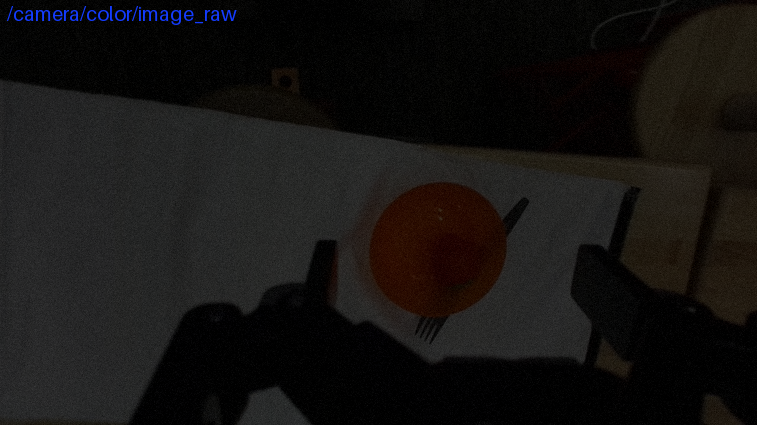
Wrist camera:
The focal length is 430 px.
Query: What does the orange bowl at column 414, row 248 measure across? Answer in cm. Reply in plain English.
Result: Edge to edge, the orange bowl at column 414, row 248 spans 12.3cm.
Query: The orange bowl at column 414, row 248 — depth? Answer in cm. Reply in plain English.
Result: The distance from the camera to the orange bowl at column 414, row 248 comes out to 39.7cm.
